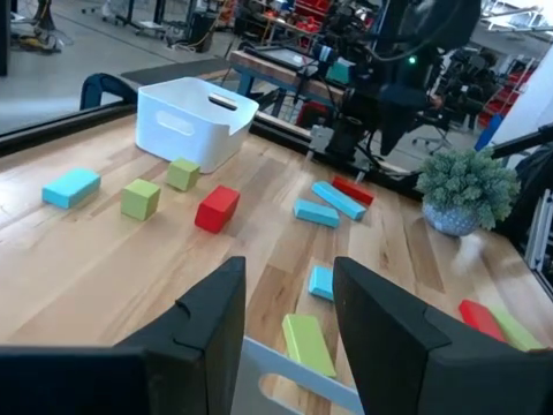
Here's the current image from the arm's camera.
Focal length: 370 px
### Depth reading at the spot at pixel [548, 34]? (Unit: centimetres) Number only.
335.8

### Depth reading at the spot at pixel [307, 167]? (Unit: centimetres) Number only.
68.4

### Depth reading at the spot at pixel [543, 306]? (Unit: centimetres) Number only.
52.5

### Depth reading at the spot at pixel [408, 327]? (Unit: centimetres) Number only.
6.7

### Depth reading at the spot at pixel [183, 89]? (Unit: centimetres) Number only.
62.2

